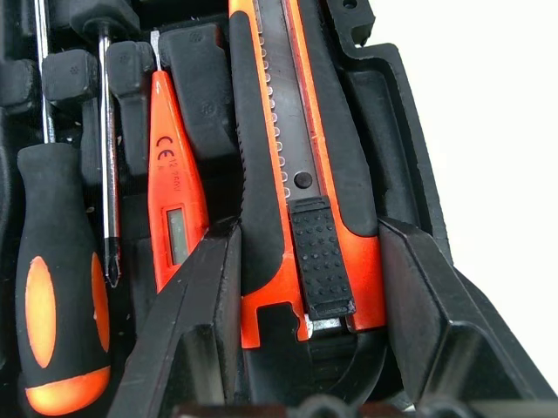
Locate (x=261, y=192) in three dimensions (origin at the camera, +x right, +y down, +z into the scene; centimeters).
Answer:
(-0.6, -0.6, 10.2)

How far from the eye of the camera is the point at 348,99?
11.4 cm

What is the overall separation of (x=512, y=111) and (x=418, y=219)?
0.234 feet

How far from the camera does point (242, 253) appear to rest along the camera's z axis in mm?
96

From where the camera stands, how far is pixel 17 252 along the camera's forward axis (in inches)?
4.26

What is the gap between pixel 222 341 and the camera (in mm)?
65

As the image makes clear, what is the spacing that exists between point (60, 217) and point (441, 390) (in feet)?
0.371

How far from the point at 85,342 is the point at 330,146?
0.093 metres

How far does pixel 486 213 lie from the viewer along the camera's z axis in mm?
121

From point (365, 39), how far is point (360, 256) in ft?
0.256

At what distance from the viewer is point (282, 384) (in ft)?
0.286

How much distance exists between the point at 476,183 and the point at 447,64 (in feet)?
0.165

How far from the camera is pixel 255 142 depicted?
10.9cm

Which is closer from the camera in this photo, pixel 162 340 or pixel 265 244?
pixel 162 340

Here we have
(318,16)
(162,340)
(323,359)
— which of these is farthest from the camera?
(318,16)

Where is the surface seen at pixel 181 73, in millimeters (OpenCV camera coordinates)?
(-34, -47, 117)

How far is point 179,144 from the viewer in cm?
11.1

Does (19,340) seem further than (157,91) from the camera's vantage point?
No

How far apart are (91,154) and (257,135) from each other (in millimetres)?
58

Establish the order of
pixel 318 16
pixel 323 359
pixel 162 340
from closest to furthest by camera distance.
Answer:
1. pixel 162 340
2. pixel 323 359
3. pixel 318 16

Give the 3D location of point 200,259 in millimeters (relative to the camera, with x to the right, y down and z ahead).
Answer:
(-19, 11, 83)

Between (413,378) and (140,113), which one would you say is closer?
(413,378)

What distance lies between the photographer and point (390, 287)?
0.290ft
